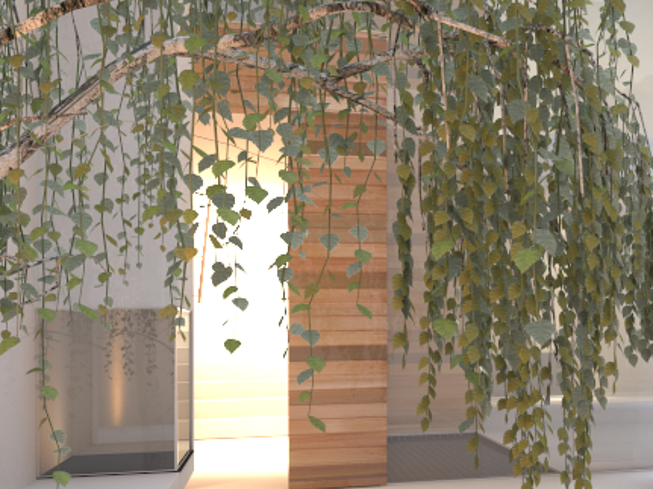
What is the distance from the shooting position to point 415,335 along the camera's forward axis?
405 centimetres

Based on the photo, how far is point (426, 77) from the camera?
222 cm

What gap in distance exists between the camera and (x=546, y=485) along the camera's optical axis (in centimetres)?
403

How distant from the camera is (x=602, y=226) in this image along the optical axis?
164cm

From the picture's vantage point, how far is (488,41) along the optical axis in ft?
5.62

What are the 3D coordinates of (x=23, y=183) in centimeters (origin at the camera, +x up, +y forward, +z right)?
(15, 404, -78)

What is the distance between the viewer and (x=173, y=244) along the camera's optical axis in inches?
159

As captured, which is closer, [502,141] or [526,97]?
[526,97]

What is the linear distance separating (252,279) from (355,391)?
17.4 inches

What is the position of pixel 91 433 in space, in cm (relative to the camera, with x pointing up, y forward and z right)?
(-54, 400, -62)

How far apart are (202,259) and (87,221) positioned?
6.26 feet

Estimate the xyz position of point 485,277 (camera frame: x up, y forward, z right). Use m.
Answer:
(-0.05, 2.23, 0.25)

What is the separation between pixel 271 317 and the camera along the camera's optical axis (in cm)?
404

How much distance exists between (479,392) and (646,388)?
8.66 ft

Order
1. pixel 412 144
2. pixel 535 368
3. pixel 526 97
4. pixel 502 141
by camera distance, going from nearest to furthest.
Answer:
1. pixel 526 97
2. pixel 412 144
3. pixel 502 141
4. pixel 535 368

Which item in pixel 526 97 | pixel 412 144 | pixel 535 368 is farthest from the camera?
pixel 535 368

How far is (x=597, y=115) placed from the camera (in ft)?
5.35

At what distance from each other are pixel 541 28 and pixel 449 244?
304 millimetres

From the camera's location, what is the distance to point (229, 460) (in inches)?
158

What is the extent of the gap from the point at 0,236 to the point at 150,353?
1.48 metres

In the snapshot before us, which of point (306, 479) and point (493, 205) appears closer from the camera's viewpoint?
point (493, 205)

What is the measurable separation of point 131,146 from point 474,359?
2.61 m
